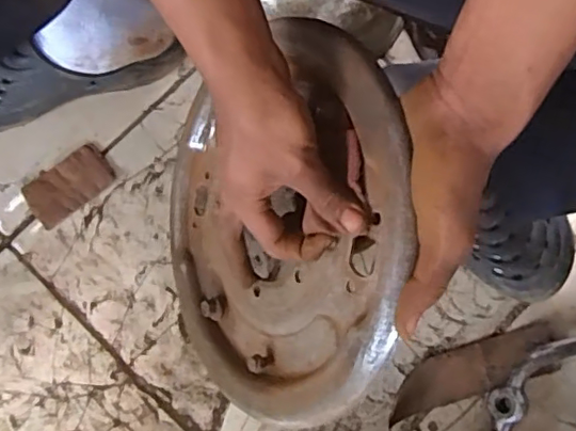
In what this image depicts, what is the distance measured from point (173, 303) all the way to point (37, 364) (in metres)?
0.136

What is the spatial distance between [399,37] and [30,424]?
20.63 inches

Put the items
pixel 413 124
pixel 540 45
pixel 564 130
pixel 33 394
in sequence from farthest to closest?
1. pixel 33 394
2. pixel 564 130
3. pixel 413 124
4. pixel 540 45

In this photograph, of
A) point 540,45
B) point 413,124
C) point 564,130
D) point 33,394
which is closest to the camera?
point 540,45

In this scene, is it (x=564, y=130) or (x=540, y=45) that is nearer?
(x=540, y=45)

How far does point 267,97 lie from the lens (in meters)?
0.367

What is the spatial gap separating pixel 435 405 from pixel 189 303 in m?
0.253

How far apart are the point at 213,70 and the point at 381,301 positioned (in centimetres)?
16.8

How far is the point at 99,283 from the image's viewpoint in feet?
1.942

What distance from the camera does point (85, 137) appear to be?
2.030ft

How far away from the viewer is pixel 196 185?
576 millimetres

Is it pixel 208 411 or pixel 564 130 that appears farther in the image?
pixel 208 411

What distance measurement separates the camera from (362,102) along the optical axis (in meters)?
0.382

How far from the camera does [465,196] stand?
333 millimetres

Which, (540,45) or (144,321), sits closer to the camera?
(540,45)

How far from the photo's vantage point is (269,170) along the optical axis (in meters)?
0.383

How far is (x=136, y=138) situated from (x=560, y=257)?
42.3 cm

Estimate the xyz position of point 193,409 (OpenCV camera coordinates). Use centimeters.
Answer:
(-8.9, 18.2, 57.6)

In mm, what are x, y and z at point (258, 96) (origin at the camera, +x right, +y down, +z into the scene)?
(-17, -71, 365)

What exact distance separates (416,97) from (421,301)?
0.394ft

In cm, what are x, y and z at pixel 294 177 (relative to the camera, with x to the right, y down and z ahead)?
(0.4, -2.4, 38.4)

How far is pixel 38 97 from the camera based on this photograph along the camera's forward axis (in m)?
0.572

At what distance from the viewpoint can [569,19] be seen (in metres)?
0.316
